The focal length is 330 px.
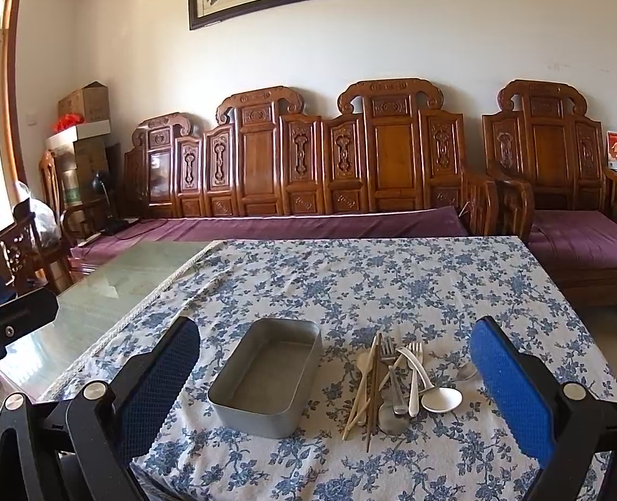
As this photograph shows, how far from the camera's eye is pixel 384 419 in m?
0.40

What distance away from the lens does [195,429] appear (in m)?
0.41

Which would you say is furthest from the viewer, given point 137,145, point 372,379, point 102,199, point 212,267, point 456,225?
point 137,145

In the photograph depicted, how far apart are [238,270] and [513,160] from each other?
134.7 centimetres

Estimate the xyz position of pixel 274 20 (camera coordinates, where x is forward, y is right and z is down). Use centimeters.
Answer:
(148.6, -21.1, -124.0)

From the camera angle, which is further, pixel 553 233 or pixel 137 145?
pixel 137 145

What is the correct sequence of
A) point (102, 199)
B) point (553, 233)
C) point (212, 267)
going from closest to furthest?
point (212, 267)
point (553, 233)
point (102, 199)

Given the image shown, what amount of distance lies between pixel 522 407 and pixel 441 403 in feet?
1.29

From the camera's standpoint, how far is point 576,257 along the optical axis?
0.85 metres

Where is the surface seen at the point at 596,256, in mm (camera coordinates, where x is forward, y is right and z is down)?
(829, 985, 41)

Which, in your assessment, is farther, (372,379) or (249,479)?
(372,379)

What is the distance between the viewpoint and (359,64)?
1476 millimetres

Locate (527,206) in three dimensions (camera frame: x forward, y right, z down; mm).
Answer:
(886, 692, -131)

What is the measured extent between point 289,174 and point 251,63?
684mm

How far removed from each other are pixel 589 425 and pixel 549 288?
0.72 m

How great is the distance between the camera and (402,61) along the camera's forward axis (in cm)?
140.8

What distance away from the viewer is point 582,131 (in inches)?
46.22

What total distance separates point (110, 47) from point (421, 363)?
2.68 m

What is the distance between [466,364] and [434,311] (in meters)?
0.16

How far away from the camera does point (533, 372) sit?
73 millimetres

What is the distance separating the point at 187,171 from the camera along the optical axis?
1879 mm

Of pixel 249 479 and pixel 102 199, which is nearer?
pixel 249 479

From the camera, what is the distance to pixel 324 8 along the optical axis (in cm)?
139.7
